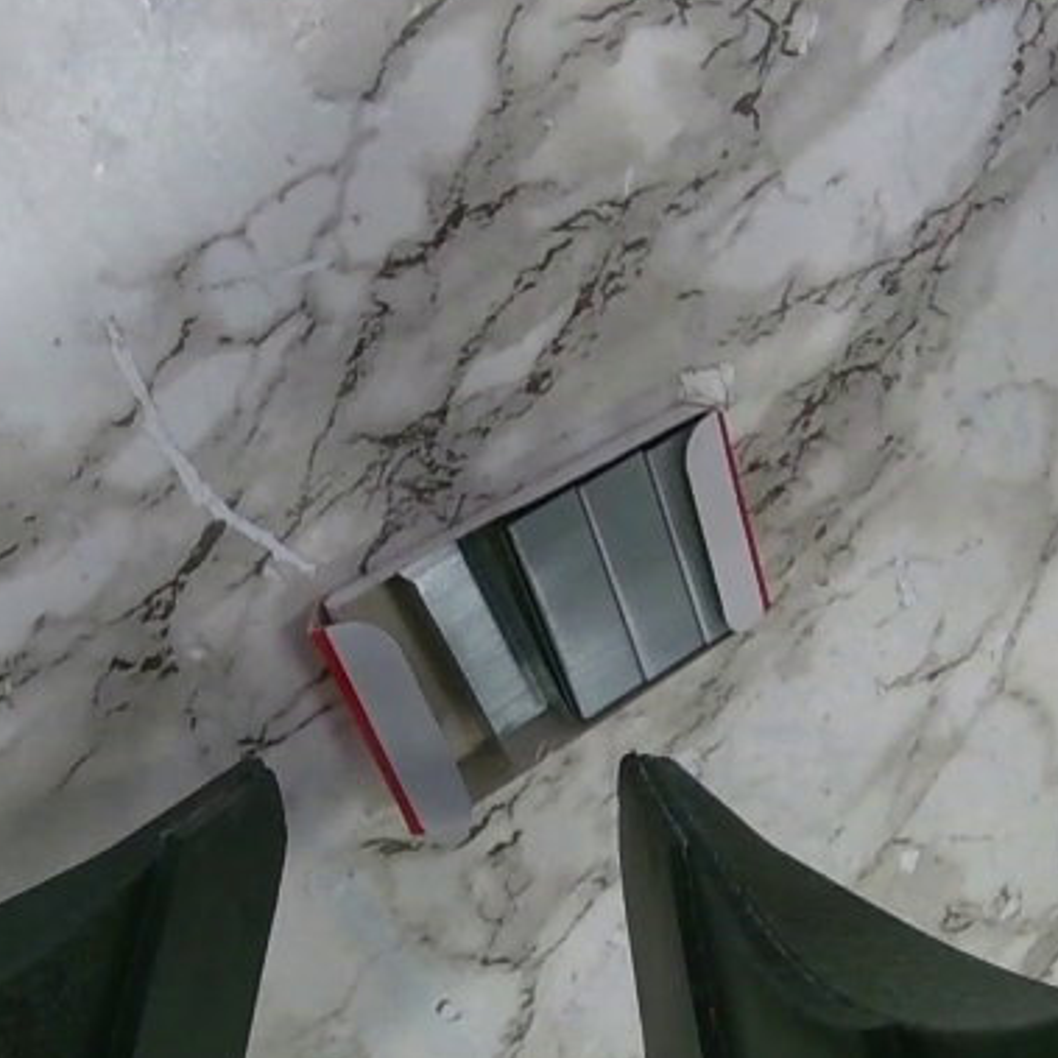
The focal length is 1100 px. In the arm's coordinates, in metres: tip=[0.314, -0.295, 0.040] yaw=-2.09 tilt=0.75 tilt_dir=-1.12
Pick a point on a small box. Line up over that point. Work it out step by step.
Small box: at (481, 649)
Where the gripper would land: (418, 754)
Error right in the picture ~ 0.012 m
Error up in the picture ~ 0.013 m
Picture right, in the arm's axes = (cos(yaw), sin(yaw)) = (cos(-2.09), sin(-2.09)) = (-0.496, -0.868)
Picture up, in the arm's axes = (-sin(yaw), cos(yaw)) = (0.868, -0.496)
Move = error right * picture right + error up * picture up = 0.012 * (-0.496, -0.868) + 0.013 * (0.868, -0.496) = (0.005, -0.017) m
Target = tip + move = (0.314, -0.295) + (0.005, -0.017) = (0.319, -0.312) m
Length of the move = sqrt(0.005**2 + (-0.017)**2) = 0.018 m
Lined up before the move (within 0.02 m)? 0.018 < 0.02, so yes
